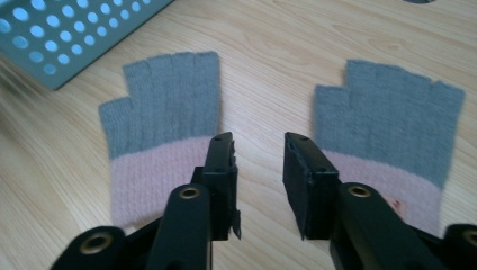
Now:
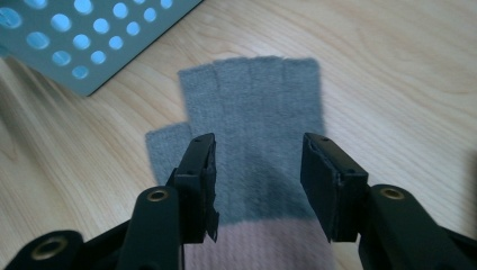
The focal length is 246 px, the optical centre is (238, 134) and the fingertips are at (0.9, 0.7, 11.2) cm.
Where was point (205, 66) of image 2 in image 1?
[141, 61]
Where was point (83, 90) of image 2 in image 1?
[52, 84]
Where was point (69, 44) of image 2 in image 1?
[41, 47]
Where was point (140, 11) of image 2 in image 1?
[94, 29]
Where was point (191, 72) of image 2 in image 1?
[132, 65]
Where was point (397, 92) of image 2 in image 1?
[269, 67]
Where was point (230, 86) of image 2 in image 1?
[158, 71]
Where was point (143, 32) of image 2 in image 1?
[97, 43]
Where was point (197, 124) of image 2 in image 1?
[135, 96]
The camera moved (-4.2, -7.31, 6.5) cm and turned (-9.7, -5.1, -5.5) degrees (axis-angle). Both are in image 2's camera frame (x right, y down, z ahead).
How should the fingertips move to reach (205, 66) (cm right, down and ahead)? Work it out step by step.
Match in image 1: (141, 61)
Lens distortion: small
Corrected for the turn = (141, 61) rotated by (9.7, 5.1, 5.5) degrees = (169, 7)
Disparity in y = 7 − 66 = -59 px
Pixels from centre = 7 − 134 = -127 px
Depth = (focal length × move down − pixels from centre × move ahead) ÷ disparity = (246 × (-7.31) − (-127) × 6.5) ÷ (-59) = (-1798.26 − (-825.5)) ÷ (-59) = -972.76 ÷ (-59) = 16.5 cm
Right of the camera = (x − centre x) × depth ÷ focal length = (205 − 238) × 16.5 ÷ 246 = -2.2 cm
Down from the camera = (y − centre y) × depth ÷ focal length = (66 − 134) × 16.5 ÷ 246 = -4.6 cm
From the fingertips = (right, down, depth) − fingertips = (-2.2, -4.6, 16.5) − (0.9, 0.7, 11.2) = (-3.1, -5.3, 5.3) cm
Would closing now pinch that exact spot? no
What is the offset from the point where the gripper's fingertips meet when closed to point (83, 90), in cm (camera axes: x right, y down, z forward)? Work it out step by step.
Match in image 1: (52, 84)
Lens distortion: small
Corrected for the turn = (52, 84) rotated by (9.7, 5.1, 5.5) degrees = (83, 26)
Disparity in y = 26 − 90 = -64 px
Pixels from centre = 26 − 134 = -108 px
Depth = (focal length × move down − pixels from centre × move ahead) ÷ disparity = (246 × (-7.31) − (-108) × 6.5) ÷ (-64) = (-1798.26 − (-702)) ÷ (-64) = -1096.26 ÷ (-64) = 17.1 cm
Right of the camera = (x − centre x) × depth ÷ focal length = (83 − 238) × 17.1 ÷ 246 = -10.8 cm
Down from the camera = (y − centre y) × depth ÷ focal length = (90 − 134) × 17.1 ÷ 246 = -3.1 cm
From the fingertips = (right, down, depth) − fingertips = (-10.8, -3.1, 17.1) − (0.9, 0.7, 11.2) = (-11.7, -3.8, 5.9) cm
Would closing now pinch that exact spot? no
